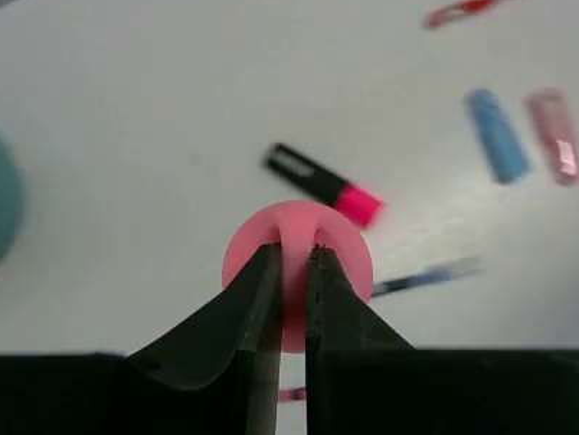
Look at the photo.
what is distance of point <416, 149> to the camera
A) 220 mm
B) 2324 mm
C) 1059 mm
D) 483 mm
D

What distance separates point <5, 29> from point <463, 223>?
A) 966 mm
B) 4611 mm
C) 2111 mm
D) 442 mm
D

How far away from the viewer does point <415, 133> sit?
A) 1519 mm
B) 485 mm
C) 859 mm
B

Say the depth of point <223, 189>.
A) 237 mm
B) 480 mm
B

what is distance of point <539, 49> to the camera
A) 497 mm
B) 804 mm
A

